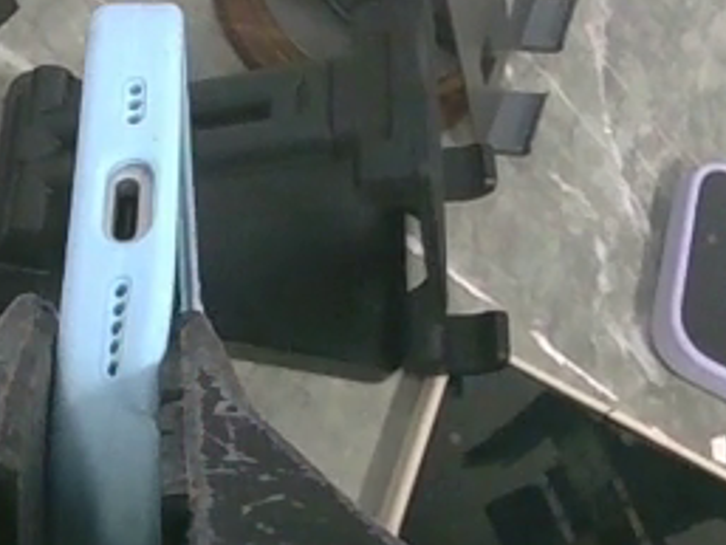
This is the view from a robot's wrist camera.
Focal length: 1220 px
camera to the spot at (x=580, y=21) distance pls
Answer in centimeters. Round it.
42cm
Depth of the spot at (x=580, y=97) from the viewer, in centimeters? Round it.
41cm
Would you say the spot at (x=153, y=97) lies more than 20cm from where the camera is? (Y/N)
N
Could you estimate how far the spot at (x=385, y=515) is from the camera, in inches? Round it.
12in
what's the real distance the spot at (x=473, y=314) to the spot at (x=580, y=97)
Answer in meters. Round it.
0.11m
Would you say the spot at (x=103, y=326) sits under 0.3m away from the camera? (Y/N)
Y
